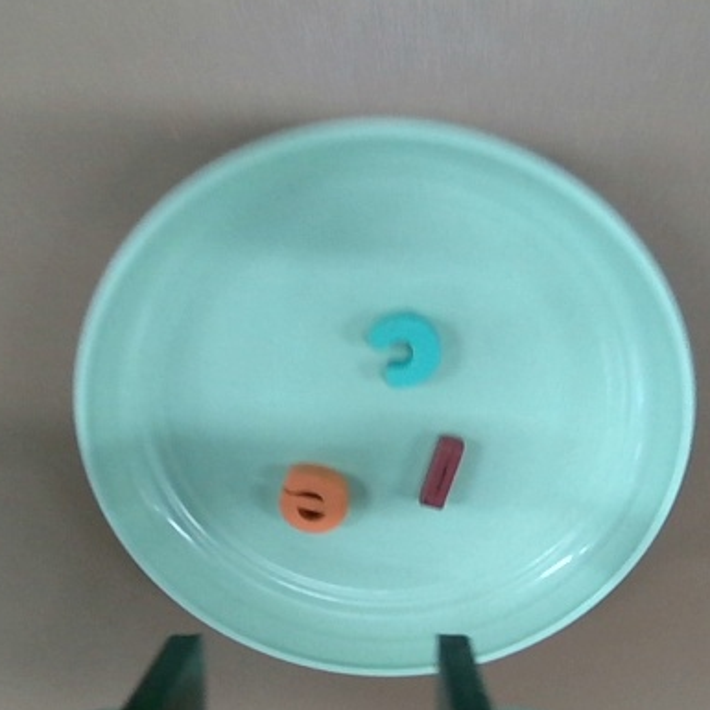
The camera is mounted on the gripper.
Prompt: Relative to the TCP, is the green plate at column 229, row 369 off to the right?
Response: Nope.

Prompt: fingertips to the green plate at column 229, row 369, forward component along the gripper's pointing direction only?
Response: 0.087m.

